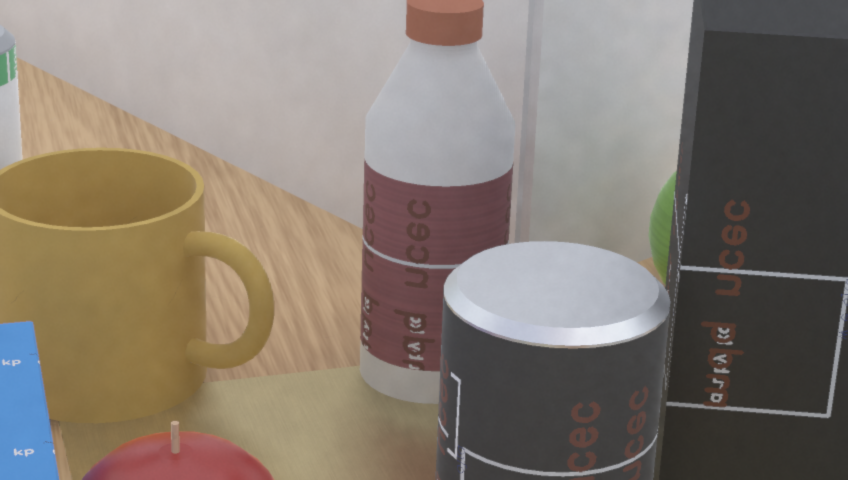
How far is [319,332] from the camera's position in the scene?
798 mm

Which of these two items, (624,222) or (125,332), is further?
(624,222)

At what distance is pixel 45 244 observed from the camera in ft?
2.244

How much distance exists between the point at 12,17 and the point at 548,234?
0.451 metres

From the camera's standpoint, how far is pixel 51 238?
682 millimetres

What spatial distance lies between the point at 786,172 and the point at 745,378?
0.254 feet

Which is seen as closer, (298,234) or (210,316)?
(210,316)

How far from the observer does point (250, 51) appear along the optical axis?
0.939m

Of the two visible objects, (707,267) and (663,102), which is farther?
(663,102)

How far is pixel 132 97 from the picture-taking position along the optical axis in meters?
1.038

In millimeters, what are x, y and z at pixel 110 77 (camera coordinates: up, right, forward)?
(95, -182, 1051)

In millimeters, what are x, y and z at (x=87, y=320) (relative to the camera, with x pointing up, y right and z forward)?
(-31, -129, 695)

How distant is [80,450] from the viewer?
2.278 feet

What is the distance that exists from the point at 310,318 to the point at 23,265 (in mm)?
159

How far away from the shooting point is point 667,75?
0.846 metres

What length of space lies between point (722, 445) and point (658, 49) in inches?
10.06

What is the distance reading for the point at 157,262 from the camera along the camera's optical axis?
697 millimetres
